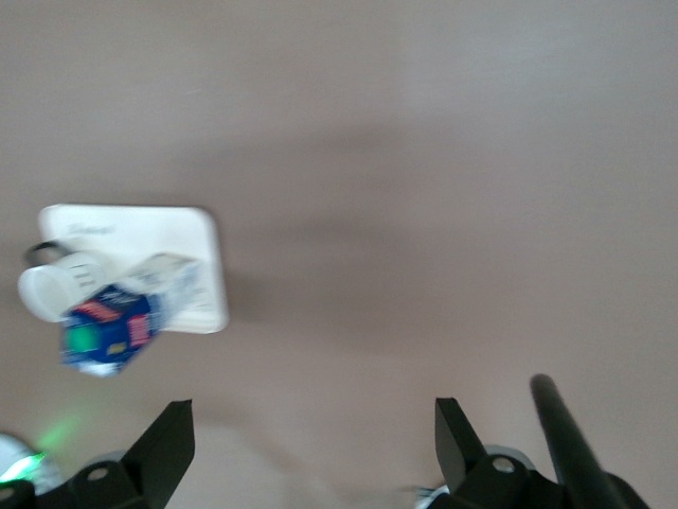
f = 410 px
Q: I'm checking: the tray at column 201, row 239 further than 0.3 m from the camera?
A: Yes
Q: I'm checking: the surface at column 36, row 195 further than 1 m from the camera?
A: No
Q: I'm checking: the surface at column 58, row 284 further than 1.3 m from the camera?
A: No
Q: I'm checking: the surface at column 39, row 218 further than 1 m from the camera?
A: No
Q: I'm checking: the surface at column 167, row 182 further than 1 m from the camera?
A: No
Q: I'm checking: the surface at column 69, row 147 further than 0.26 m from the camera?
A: Yes
